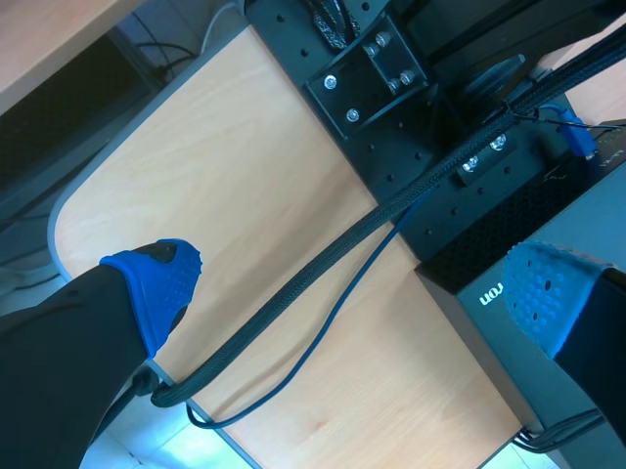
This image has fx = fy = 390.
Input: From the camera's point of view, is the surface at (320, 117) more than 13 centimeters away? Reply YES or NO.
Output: YES
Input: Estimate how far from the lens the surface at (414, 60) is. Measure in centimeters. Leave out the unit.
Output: 25.4
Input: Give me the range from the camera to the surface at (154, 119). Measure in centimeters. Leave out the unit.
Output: 29.9
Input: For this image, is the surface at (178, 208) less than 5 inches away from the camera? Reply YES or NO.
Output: NO
